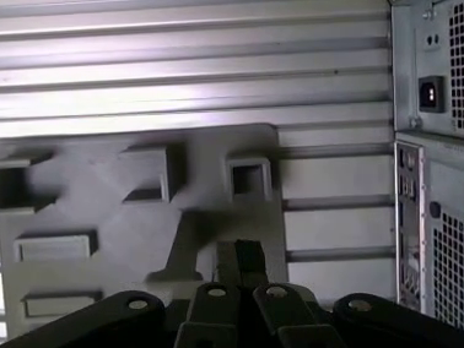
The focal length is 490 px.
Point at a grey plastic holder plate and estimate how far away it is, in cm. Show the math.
Pixel: (104, 216)
Endpoints: (0, 240), (279, 200)
Apparent span = sqrt((279 - 0)^2 + (240 - 200)^2) = 282 px
Real span: about 21.5 cm
Distance from the camera = focal length * real span / apparent span = 490 * 21.5 / 282 = 37.4 cm
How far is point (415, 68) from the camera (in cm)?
34.0
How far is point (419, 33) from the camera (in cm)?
33.3
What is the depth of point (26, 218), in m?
0.367
